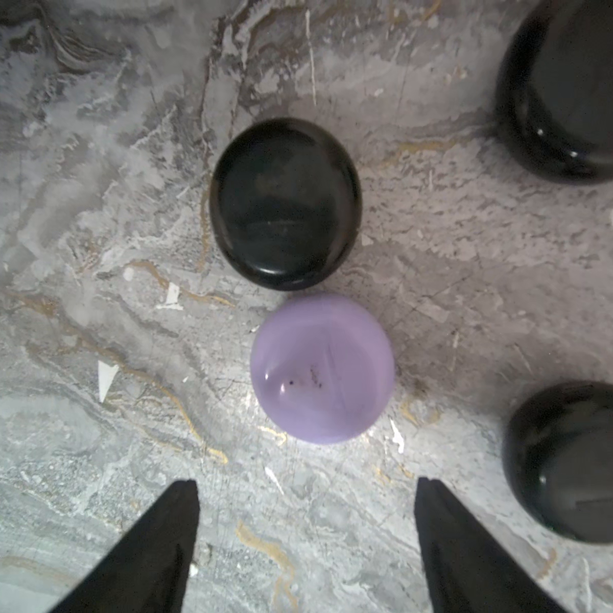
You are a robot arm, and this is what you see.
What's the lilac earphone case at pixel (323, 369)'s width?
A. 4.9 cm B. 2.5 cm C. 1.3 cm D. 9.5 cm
A
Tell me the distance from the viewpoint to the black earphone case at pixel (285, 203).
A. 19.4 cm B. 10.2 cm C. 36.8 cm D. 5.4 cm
B
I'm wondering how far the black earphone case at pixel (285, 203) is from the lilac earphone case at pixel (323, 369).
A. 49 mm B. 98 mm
A
